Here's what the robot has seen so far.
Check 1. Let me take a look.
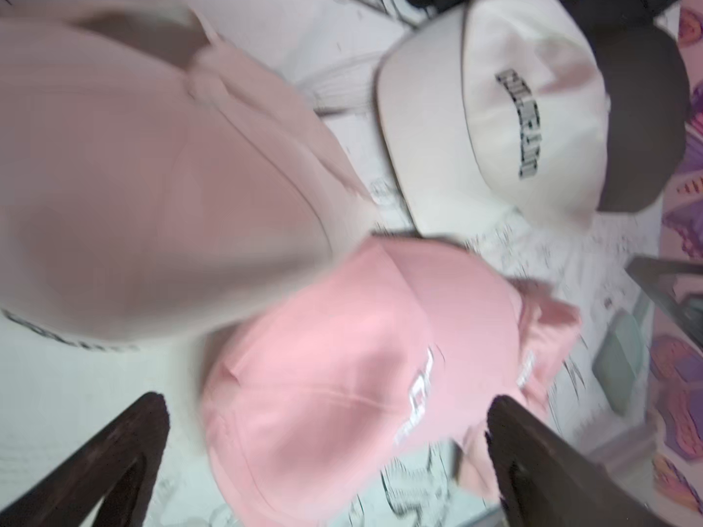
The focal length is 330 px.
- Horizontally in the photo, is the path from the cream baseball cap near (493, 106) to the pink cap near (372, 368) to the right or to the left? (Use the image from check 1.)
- Left.
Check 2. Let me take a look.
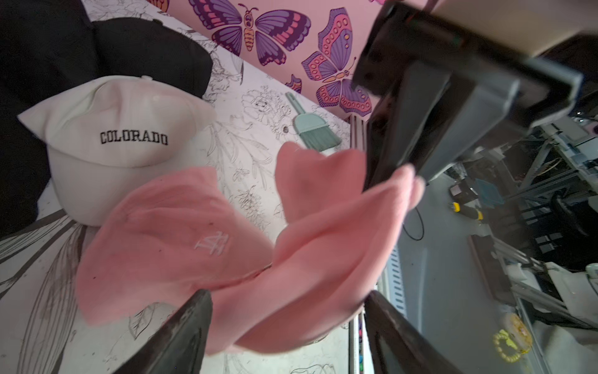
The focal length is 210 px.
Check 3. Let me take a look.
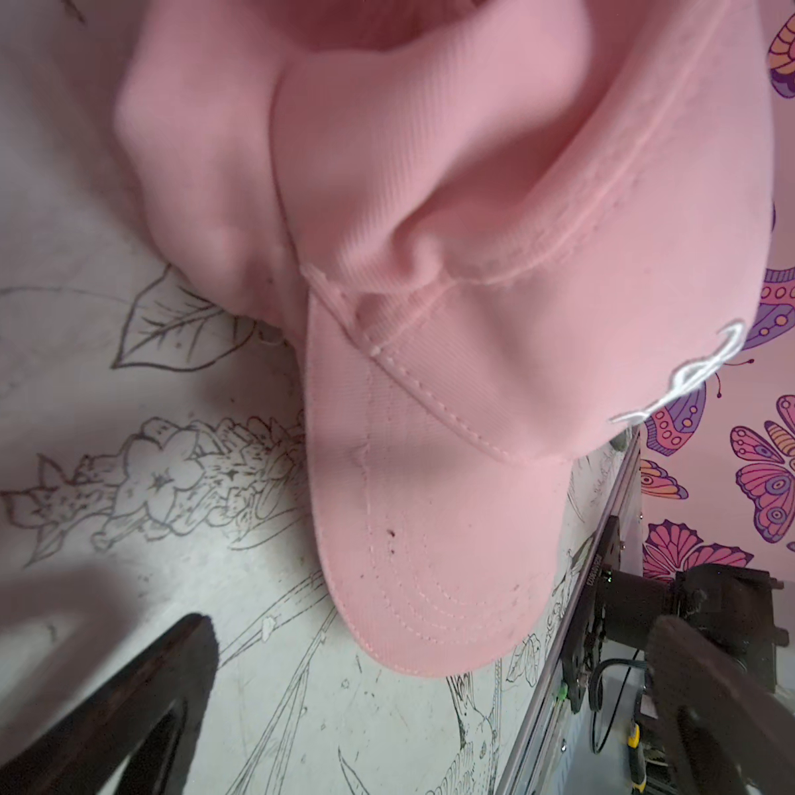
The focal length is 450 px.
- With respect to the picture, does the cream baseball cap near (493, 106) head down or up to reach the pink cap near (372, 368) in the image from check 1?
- Down.
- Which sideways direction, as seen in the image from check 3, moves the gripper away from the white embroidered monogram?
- Left.
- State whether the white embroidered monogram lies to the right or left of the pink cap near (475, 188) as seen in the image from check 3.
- Right.
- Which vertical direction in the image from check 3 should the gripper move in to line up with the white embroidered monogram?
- Up.
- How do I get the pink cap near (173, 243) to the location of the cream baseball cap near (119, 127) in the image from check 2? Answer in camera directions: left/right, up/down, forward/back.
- Left: 8.3 centimeters, up: 14.2 centimeters, forward: 1.8 centimeters.
